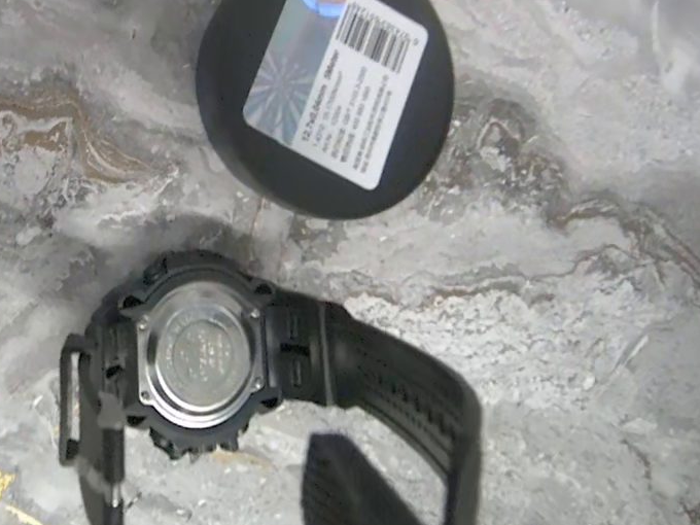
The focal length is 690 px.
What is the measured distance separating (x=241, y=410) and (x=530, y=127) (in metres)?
0.146

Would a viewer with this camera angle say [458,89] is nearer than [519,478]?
Yes

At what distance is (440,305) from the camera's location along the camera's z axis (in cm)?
26.7

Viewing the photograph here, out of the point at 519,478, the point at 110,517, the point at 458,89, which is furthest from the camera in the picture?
the point at 519,478

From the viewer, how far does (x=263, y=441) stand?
0.238m

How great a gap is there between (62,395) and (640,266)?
0.716ft

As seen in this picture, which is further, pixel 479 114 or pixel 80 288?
pixel 479 114

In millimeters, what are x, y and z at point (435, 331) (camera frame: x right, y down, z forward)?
(25, 20, 267)

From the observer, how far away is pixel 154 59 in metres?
0.207

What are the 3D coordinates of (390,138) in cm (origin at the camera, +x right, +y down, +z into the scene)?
(1.2, -3.6, 22.8)

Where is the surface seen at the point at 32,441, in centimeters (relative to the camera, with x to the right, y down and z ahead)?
(-9.1, 5.0, 20.0)

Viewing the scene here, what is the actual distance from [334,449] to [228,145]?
0.119m

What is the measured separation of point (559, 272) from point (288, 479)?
0.121 meters

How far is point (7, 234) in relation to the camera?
0.622 feet

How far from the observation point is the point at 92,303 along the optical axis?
205 millimetres

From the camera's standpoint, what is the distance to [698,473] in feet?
1.081

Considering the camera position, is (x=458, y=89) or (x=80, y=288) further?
(x=458, y=89)

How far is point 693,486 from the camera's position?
0.328m

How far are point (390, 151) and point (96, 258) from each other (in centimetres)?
9.6

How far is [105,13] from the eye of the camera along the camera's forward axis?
197mm

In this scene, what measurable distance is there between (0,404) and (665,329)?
24.3cm

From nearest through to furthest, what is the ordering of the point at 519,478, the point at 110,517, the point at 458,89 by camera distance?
the point at 110,517 → the point at 458,89 → the point at 519,478

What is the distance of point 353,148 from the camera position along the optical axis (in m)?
0.222
